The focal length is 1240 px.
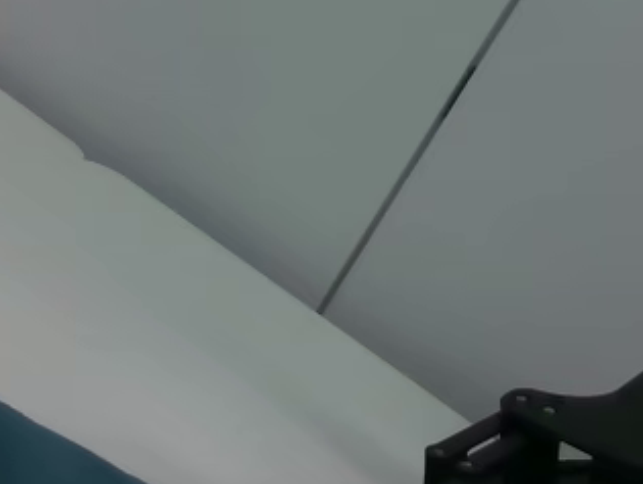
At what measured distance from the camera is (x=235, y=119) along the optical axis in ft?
3.001

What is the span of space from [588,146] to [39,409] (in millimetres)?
463

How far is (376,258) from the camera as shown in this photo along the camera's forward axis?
88.9 cm

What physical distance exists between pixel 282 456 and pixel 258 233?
328 mm

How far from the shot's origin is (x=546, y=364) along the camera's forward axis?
858mm

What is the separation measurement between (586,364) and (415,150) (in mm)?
184

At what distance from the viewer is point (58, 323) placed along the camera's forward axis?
0.596 m

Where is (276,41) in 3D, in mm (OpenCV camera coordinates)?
(-33, -147, 901)

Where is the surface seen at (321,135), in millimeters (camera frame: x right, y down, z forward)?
(0, -77, 895)

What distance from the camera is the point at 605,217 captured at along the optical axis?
0.841 meters

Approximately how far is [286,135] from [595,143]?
0.217 metres

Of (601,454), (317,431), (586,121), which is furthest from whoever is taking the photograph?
(586,121)

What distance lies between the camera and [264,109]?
0.907 meters

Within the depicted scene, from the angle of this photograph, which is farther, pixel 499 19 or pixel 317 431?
pixel 499 19

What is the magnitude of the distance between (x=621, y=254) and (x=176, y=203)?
323mm

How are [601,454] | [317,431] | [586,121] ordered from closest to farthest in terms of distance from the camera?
1. [601,454]
2. [317,431]
3. [586,121]

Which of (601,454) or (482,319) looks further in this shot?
(482,319)

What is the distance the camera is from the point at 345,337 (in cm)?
85.3

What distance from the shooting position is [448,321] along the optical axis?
2.876ft

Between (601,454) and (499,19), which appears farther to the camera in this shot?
(499,19)

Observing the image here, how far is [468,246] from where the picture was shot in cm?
86.9

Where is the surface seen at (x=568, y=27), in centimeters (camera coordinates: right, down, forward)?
(16.6, -14.5, 84.0)

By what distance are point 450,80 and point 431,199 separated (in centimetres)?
8.4
